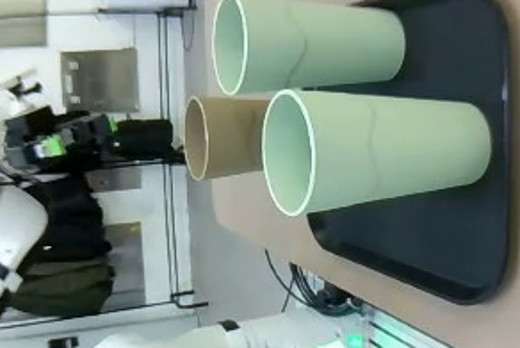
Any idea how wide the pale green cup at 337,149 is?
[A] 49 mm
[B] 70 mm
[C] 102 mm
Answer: B
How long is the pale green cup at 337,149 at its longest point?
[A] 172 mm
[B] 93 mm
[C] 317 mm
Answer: A
